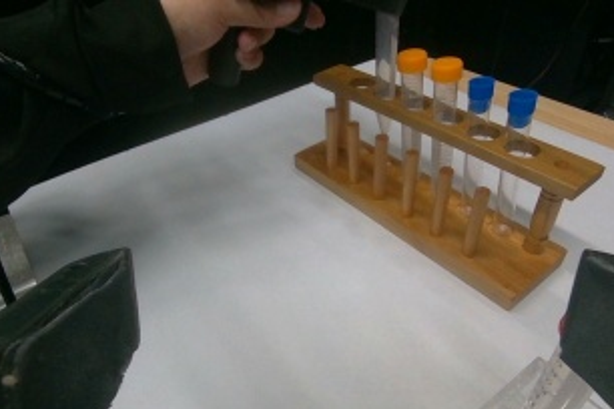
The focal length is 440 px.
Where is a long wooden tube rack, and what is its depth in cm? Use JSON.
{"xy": [504, 263], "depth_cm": 30.5}
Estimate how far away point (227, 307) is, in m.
0.313
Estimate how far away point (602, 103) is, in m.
1.453
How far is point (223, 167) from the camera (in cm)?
45.0
